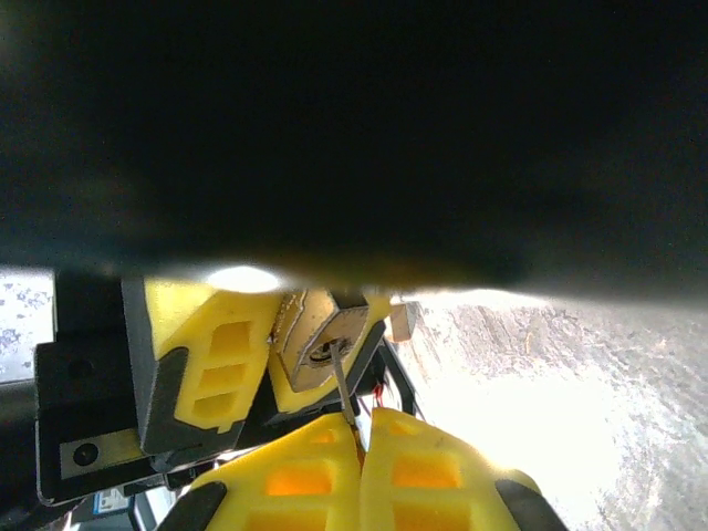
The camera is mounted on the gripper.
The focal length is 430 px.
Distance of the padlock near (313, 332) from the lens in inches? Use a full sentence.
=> The distance from the camera to the padlock near (313, 332) is 3.4 inches.
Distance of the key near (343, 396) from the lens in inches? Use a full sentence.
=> The distance from the camera to the key near (343, 396) is 3.6 inches.
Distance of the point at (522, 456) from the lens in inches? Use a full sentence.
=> The distance from the camera to the point at (522, 456) is 7.4 inches.
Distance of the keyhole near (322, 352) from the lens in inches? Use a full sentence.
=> The distance from the camera to the keyhole near (322, 352) is 3.6 inches.
